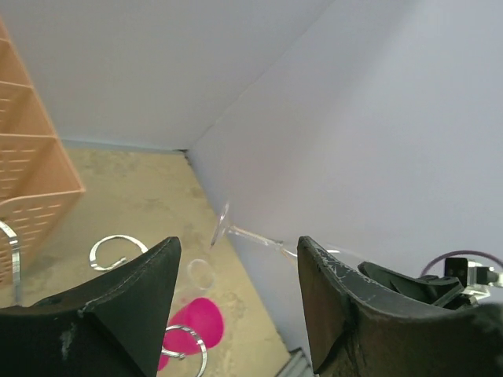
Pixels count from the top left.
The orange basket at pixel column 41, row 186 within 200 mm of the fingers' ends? no
